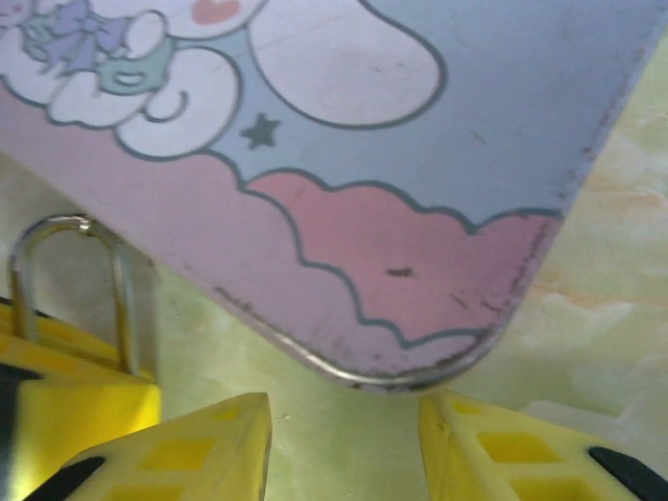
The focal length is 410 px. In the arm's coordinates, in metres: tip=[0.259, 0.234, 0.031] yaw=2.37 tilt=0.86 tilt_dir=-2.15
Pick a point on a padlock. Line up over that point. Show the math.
Padlock: pixel (75, 394)
Where the gripper would land: (361, 412)
Gap right in the image ≈ -0.046 m
Gap up in the image ≈ 0.003 m
Image right, in the arm's axes = (cos(yaw), sin(yaw)) = (cos(2.37), sin(2.37)) = (-0.717, 0.697)
Image up, in the arm's axes = (-sin(yaw), cos(yaw)) = (-0.697, -0.717)
Move = gap right × image right + gap up × image up = -0.046 × (-0.717, 0.697) + 0.003 × (-0.697, -0.717) = (0.031, -0.034) m
New position = tip + move = (0.259, 0.234) + (0.031, -0.034) = (0.290, 0.200) m
Distance to move = √(0.031² + (-0.034)²) = 0.046 m
Lined up before moving (within 0.02 m)? 0.046 ≥ 0.02, so no
